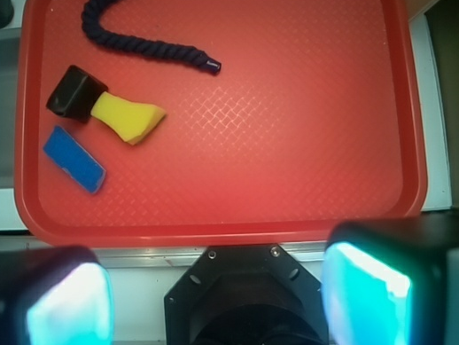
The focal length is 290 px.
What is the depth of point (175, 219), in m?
0.292
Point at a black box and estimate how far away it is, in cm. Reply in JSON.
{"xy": [76, 92], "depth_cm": 26.0}
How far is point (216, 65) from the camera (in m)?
0.298
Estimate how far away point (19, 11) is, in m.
0.318
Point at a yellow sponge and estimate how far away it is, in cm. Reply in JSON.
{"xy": [128, 116], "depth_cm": 27.3}
